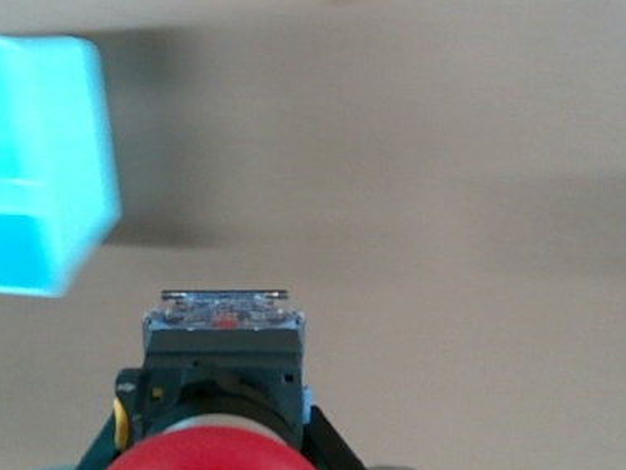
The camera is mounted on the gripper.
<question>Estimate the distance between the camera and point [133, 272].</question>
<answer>I'd estimate 342 mm.</answer>
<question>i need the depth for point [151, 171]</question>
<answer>It's roughly 317 mm from the lens.</answer>
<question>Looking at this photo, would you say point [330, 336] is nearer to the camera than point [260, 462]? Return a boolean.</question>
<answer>false</answer>
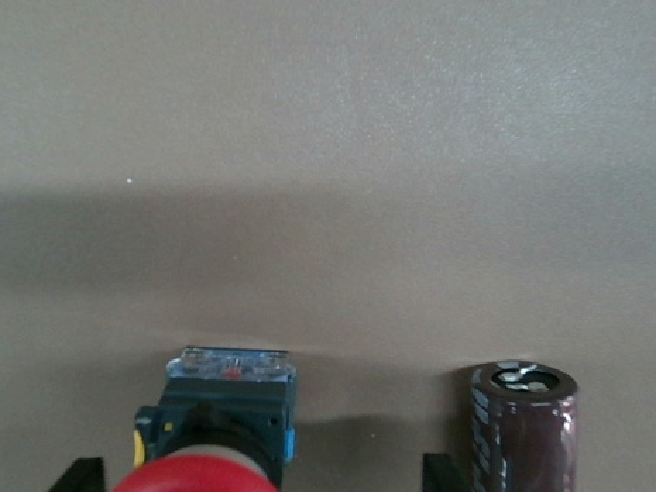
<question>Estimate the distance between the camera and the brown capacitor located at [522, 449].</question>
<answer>I'd estimate 163 mm.</answer>
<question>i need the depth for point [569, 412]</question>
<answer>It's roughly 161 mm from the lens.</answer>
